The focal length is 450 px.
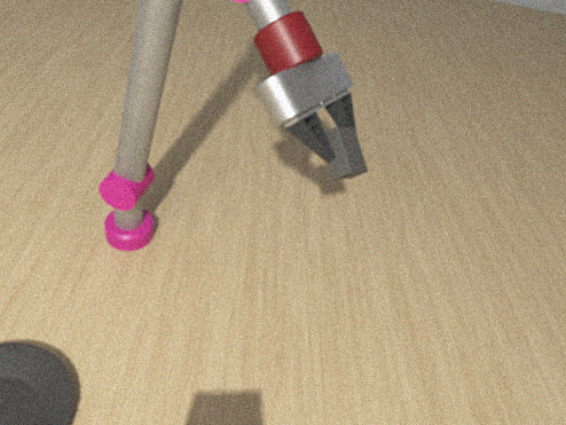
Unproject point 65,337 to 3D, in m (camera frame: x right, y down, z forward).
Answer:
(-0.282, 0.161, 0.587)

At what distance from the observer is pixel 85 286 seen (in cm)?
64.6

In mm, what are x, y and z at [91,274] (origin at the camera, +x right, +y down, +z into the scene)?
(-283, 90, 663)

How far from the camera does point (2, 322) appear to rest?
1.919 feet

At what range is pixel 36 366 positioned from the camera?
54.2 centimetres

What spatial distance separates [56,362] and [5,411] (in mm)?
68

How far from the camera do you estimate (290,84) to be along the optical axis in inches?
18.24

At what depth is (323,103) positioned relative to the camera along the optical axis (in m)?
0.52

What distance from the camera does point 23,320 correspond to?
23.32 inches

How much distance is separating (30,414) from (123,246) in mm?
254

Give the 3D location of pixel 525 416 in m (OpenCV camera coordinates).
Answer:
(0.326, 0.273, 0.635)

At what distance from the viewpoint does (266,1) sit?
48.5 centimetres

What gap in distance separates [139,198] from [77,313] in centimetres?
17.6

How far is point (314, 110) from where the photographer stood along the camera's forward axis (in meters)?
0.50

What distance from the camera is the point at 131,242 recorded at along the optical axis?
69.0cm
